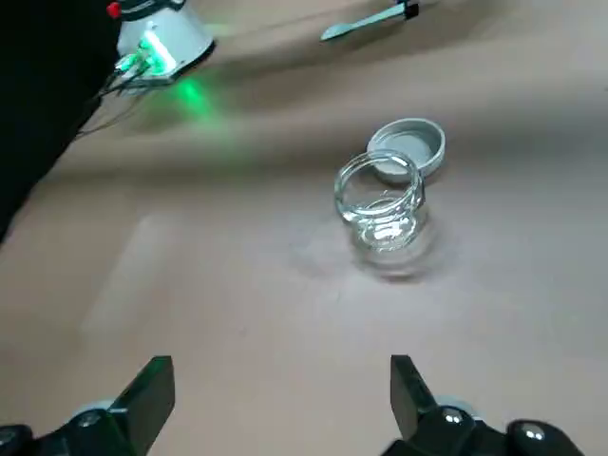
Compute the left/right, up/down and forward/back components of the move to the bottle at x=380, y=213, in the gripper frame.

7.7 centimetres right, 4.8 centimetres up and 19.3 centimetres forward.

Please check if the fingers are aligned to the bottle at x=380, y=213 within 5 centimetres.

No.

